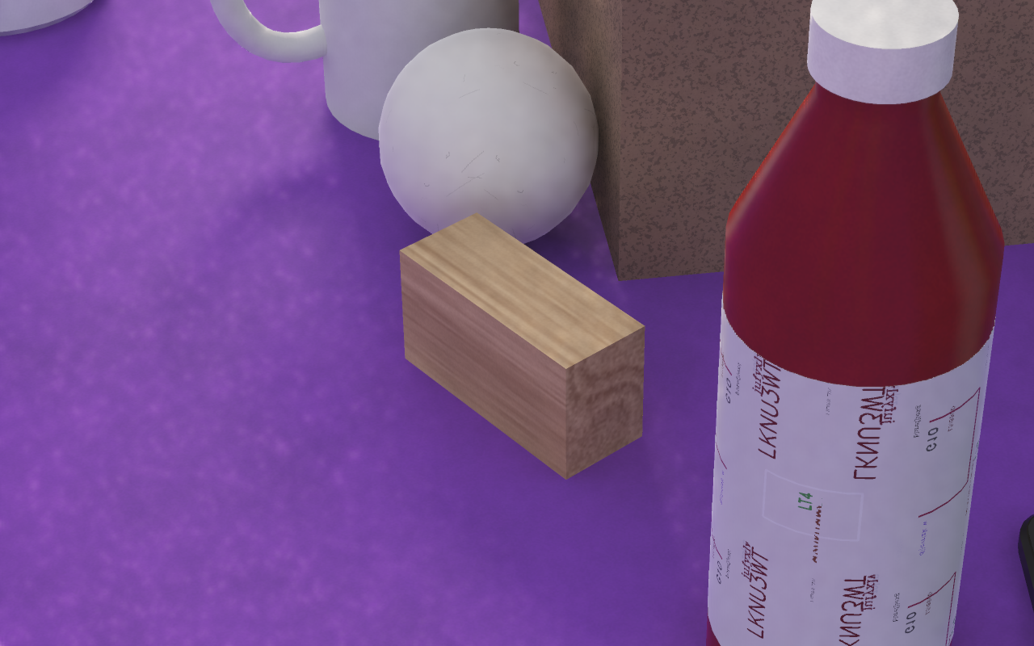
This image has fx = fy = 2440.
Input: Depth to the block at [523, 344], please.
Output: 652 mm
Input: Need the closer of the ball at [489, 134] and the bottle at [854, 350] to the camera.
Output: the bottle
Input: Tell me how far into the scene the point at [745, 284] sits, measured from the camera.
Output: 523 mm
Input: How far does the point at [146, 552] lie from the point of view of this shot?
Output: 643 mm
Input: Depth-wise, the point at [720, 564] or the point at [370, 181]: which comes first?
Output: the point at [720, 564]
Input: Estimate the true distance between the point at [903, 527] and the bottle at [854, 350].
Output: 54 mm
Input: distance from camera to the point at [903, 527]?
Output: 546 mm
